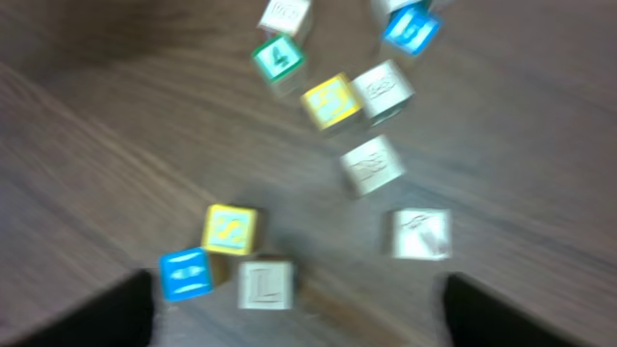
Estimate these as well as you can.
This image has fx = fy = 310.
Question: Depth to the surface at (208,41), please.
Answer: 26.6 centimetres

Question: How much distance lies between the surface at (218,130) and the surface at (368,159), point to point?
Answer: 12.3 centimetres

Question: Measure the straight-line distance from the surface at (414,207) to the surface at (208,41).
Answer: 21.6 centimetres

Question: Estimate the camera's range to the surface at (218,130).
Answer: 25.2 centimetres

